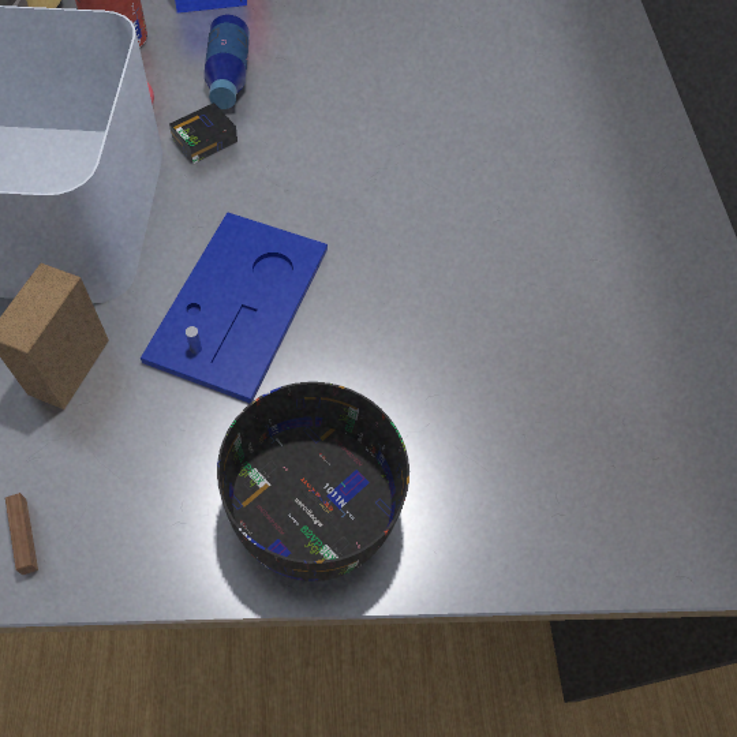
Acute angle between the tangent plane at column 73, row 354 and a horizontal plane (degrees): 90 deg
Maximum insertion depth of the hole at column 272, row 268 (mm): 8 millimetres
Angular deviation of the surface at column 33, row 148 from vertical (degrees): 90 deg
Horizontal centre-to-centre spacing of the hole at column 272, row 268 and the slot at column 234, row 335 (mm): 85 millimetres
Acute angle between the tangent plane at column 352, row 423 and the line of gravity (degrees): 5 deg
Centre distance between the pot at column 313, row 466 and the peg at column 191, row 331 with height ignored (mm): 178 millimetres
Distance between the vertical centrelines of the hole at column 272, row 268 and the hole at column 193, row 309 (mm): 89 millimetres
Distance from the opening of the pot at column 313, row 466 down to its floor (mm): 72 millimetres
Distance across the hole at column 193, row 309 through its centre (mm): 14 millimetres
